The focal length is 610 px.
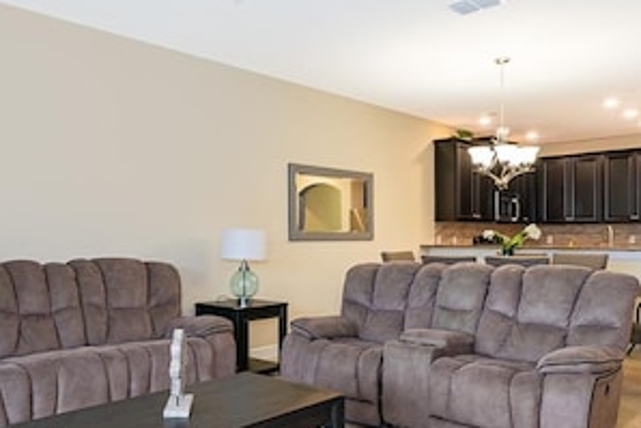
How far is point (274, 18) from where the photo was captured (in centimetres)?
441

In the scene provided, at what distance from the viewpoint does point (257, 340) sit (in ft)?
19.1

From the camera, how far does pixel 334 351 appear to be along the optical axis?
12.9 ft

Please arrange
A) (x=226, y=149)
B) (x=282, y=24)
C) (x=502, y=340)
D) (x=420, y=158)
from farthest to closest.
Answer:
(x=420, y=158) > (x=226, y=149) > (x=282, y=24) > (x=502, y=340)

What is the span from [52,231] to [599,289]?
3.67m

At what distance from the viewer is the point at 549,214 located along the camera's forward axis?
9391 millimetres

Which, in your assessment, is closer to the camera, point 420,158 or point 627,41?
point 627,41

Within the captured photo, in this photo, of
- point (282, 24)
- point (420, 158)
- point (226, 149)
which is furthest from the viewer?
point (420, 158)

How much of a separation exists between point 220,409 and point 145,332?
1884 mm

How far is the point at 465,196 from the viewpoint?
27.7 feet

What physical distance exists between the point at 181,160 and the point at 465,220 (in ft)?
15.0

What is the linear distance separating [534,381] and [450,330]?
926 millimetres

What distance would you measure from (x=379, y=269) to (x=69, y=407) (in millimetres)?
2284

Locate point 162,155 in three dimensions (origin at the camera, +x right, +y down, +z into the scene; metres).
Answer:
(-1.33, -0.48, 5.10)

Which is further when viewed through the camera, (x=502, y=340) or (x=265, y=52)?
(x=265, y=52)

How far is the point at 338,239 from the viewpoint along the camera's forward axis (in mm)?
6808

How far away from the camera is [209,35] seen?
4814 millimetres

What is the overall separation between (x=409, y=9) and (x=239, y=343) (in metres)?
2.78

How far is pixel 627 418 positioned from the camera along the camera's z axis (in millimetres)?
3970

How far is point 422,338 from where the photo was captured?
11.8 feet

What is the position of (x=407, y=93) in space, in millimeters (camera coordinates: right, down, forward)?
(945, -1309, 6741)

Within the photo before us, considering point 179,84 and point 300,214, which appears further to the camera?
point 300,214

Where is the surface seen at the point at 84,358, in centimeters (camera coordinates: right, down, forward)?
(-137, 84, 348)
